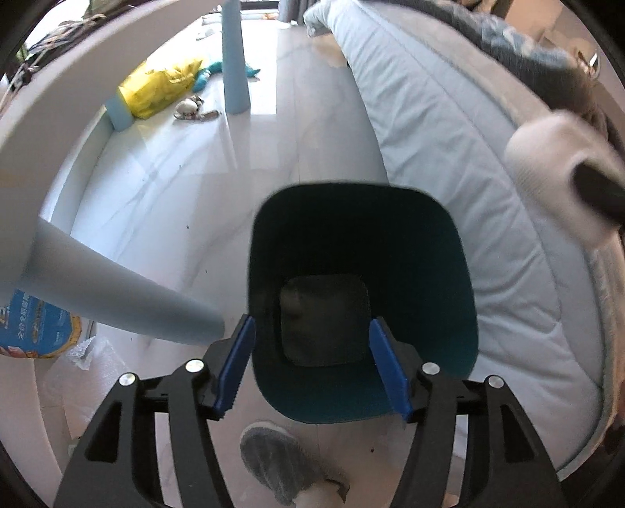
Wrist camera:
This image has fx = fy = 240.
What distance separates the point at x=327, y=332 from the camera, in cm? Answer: 43.3 centimeters
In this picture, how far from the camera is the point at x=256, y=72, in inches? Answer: 27.2 inches
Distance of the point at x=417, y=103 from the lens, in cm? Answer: 25.7 centimeters
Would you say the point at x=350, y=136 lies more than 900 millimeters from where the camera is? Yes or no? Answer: no
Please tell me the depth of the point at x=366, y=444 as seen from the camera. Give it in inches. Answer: 14.8 inches
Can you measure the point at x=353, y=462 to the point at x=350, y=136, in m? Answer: 0.822 meters
